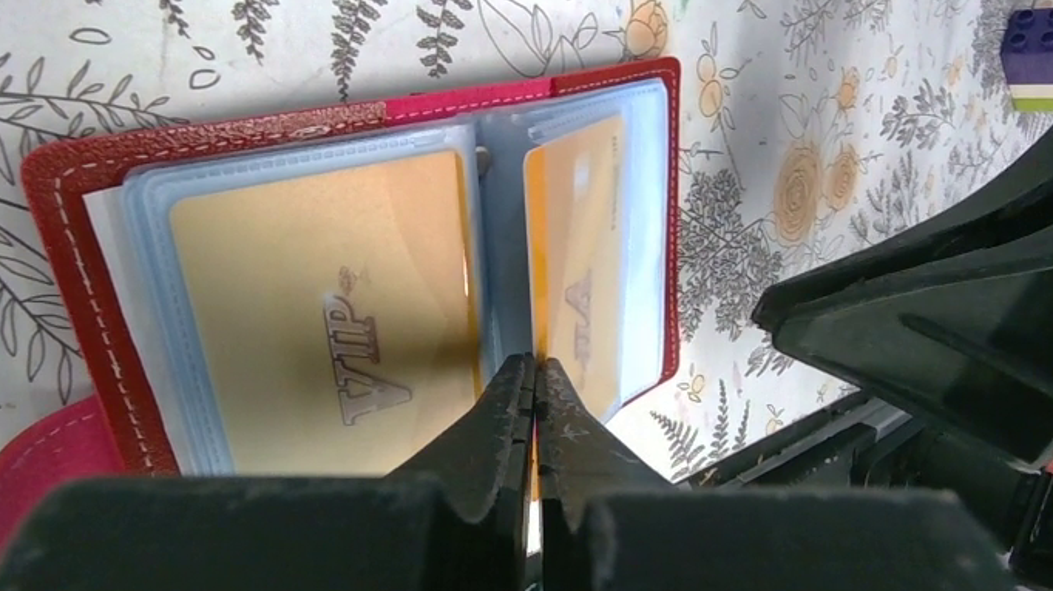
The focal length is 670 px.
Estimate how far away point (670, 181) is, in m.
0.19
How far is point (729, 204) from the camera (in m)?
0.24
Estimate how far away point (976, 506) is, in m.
0.39
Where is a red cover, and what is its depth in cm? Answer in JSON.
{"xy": [108, 435], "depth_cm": 10.9}
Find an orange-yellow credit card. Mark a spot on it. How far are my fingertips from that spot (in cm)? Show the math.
Where the fingertips would meet: pixel (532, 371), depth ≈ 14.9 cm
Orange-yellow credit card: pixel (323, 256), depth ≈ 12.1 cm
Forward = object depth − fingertip depth = 12.1 − 14.9 = -2.8 cm
Right of the fingertips ≈ -3.8 cm
Down from the fingertips ≈ -2.4 cm
Total distance = √(forward² + right² + down²) = √((-2.8)² + (-3.8)² + (-2.4)²) = 5.3 cm
